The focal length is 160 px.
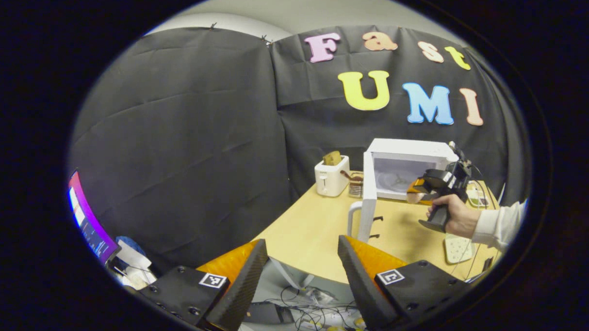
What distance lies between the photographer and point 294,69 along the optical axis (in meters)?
1.02

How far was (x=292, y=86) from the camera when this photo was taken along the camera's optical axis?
3.517ft

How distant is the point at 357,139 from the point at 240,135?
2.604ft

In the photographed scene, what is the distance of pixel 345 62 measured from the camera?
2.766 ft

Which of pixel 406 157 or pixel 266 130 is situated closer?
pixel 406 157

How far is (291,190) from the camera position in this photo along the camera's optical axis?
4.507 feet

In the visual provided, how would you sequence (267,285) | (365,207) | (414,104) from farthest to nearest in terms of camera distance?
(267,285) > (414,104) > (365,207)

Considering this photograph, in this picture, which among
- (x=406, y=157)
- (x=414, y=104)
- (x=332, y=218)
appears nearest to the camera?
(x=406, y=157)

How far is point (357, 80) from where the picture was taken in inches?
33.78

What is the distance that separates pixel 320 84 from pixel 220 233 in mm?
1333

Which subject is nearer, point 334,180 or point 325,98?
point 334,180

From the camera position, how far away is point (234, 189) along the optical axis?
34.42 inches

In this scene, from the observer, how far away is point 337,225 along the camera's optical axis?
577 mm

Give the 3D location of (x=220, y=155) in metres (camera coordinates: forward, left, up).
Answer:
(0.791, 0.416, 0.064)

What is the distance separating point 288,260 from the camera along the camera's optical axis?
1.443 ft

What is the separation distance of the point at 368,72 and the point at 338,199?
989mm

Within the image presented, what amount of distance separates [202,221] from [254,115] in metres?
0.82

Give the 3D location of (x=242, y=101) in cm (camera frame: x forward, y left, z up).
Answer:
(86.7, 33.0, 46.4)

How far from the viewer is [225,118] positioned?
790mm

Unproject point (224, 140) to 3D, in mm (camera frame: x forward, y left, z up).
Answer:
(808, 397, 165)

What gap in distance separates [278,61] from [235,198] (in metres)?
1.27

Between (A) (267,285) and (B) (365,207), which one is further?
(A) (267,285)

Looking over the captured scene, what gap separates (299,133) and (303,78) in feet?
1.69
